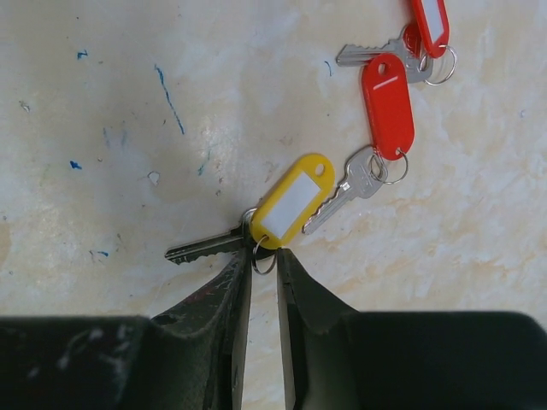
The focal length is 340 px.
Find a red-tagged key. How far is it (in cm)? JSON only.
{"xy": [385, 84], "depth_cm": 14.7}
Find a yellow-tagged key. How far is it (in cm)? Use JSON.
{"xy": [306, 185], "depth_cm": 15.2}
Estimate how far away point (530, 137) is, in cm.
20.9
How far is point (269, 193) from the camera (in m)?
0.146
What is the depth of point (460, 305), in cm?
23.9
